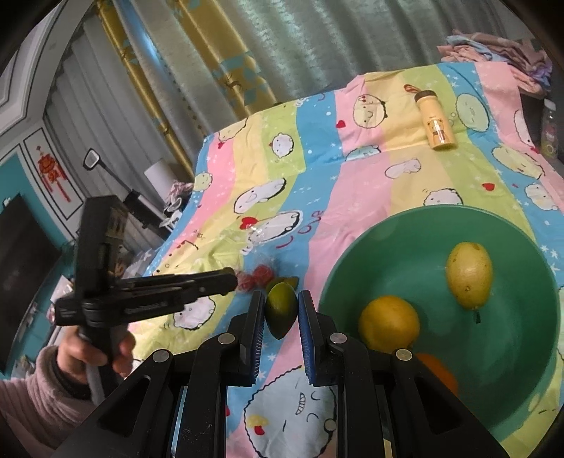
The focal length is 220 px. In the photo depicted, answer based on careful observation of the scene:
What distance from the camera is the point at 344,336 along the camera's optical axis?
3.03 inches

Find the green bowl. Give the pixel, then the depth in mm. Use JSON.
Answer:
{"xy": [387, 246], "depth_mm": 189}

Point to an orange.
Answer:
(435,369)

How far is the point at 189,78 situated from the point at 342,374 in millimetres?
1226

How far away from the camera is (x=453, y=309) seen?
0.476 feet

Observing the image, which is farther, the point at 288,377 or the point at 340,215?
the point at 340,215

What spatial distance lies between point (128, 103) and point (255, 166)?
1132mm

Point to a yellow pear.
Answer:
(469, 275)

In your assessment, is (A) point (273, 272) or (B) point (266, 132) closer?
(A) point (273, 272)

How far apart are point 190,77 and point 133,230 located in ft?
4.78

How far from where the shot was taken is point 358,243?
7.07 inches

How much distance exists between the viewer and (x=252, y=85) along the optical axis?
0.80m

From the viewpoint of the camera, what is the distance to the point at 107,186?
141.2 centimetres

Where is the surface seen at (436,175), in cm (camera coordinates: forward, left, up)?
(28.6, -26.1, 11.2)

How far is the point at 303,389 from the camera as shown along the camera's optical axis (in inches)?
5.81

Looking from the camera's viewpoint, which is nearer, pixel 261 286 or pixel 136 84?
pixel 261 286

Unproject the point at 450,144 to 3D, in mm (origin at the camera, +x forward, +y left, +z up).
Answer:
(321, -358, 204)

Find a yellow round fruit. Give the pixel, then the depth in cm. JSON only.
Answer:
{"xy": [389, 322], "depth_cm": 13.9}

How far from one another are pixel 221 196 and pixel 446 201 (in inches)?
23.41

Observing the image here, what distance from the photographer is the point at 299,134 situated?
53.8cm

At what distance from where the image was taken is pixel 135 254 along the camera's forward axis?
1.92m
